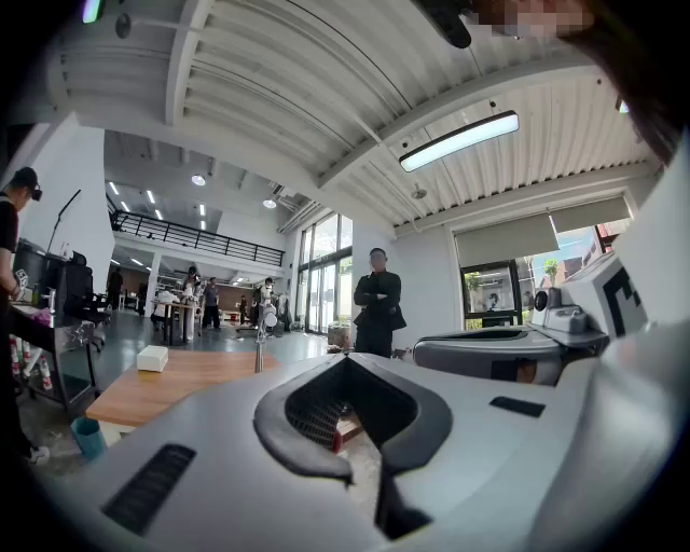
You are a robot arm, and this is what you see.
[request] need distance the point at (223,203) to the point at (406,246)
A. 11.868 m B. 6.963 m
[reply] B. 6.963 m
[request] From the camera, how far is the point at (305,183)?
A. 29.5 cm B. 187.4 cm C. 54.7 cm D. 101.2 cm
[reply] B. 187.4 cm
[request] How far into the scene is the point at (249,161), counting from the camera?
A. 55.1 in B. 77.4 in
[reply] A. 55.1 in
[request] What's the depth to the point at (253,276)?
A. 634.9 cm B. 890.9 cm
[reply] A. 634.9 cm
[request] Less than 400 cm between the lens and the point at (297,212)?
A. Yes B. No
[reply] B. No
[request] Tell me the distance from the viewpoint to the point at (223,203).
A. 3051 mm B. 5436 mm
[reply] B. 5436 mm
